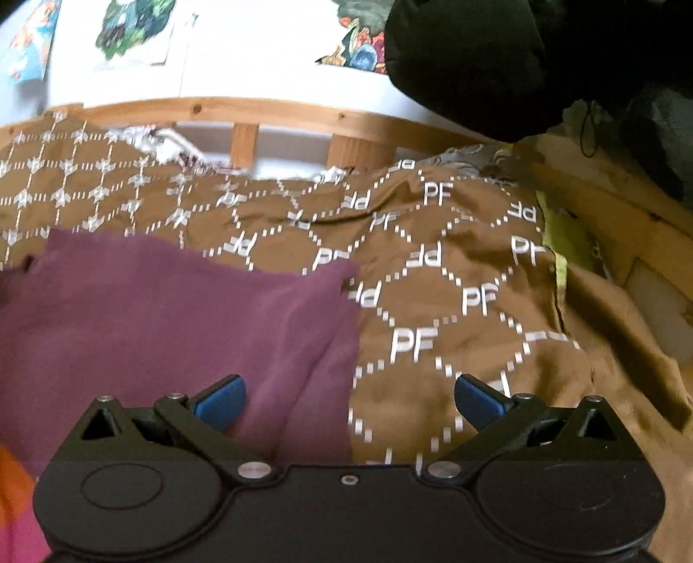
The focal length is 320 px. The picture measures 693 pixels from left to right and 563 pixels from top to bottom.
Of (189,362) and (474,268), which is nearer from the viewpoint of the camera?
(189,362)

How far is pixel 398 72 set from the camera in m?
0.311

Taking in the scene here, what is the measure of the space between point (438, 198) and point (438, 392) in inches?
8.94

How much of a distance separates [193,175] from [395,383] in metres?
0.457

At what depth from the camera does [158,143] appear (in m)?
0.496

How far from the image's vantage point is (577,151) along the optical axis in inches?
14.79

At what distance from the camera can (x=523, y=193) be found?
1.073 feet

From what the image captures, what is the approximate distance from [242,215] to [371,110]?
37.8 cm

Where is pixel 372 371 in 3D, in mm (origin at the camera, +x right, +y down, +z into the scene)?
(15, 49, 217)

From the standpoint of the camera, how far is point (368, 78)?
1.731 feet

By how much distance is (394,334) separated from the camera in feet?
0.795

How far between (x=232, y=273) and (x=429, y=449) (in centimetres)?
23.1

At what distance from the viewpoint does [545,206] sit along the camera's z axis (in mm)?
310

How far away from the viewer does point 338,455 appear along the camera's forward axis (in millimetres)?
153

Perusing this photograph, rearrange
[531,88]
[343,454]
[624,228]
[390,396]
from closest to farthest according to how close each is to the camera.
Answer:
1. [343,454]
2. [390,396]
3. [531,88]
4. [624,228]

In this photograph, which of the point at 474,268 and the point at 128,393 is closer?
the point at 128,393

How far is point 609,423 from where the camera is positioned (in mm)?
64

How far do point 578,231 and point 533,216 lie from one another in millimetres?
75

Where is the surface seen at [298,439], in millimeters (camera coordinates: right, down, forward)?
(-28, 74, 159)

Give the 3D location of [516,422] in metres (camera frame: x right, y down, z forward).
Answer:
(0.044, 0.033, 0.074)

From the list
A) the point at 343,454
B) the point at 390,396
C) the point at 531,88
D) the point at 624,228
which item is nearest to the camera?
the point at 343,454

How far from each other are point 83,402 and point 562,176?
0.639 meters

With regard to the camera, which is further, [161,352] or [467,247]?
[467,247]
